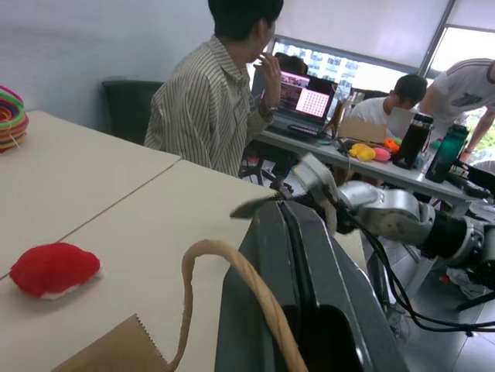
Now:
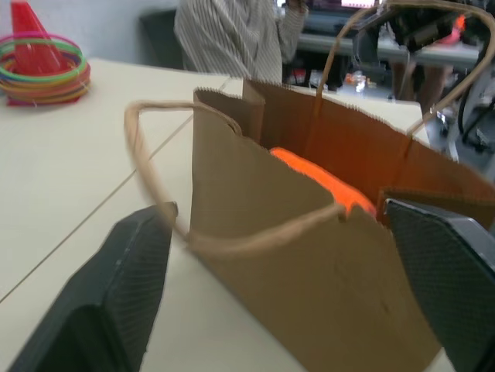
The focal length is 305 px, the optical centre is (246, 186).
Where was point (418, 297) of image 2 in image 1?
on the gripper
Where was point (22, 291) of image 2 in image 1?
out of view
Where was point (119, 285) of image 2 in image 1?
on the gripper
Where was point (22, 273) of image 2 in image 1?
out of view
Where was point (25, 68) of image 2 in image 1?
out of view
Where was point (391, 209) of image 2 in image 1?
on the gripper
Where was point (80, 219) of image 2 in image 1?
out of view
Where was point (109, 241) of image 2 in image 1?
on the gripper
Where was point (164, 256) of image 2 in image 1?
on the gripper
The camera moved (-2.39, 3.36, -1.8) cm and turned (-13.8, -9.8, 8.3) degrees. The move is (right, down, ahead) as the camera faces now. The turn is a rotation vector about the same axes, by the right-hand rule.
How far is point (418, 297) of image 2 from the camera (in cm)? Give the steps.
In image 1: it moves with the camera, so can't triangulate
Depth ≈ 8.1 cm
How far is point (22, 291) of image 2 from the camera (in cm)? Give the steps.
In image 1: out of view, so can't triangulate
Depth ≈ 27.8 cm
